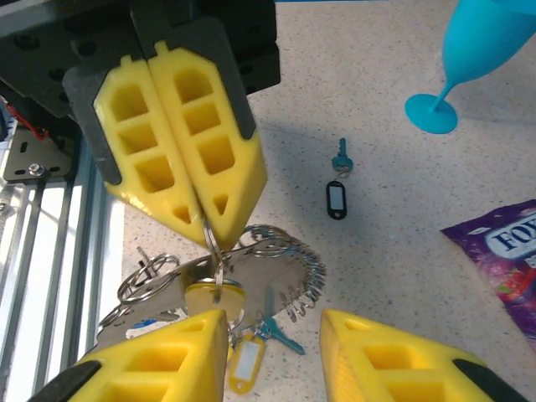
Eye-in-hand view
Q1. Swiping the black tag at x=336, y=193 toward the gripper: right or left, from the camera's view?
A1. left

Q2. For the yellow tag at x=248, y=353 to have a smaller x coordinate than the small blue key at x=341, y=162, which way must the x-axis increase across the image: right or left?
A2. right

Q3. Which direction, left or right from the camera's perspective, does the black tag at x=336, y=193 travel if someone pushes it directly toward the yellow tag at x=248, y=353?
A3. left

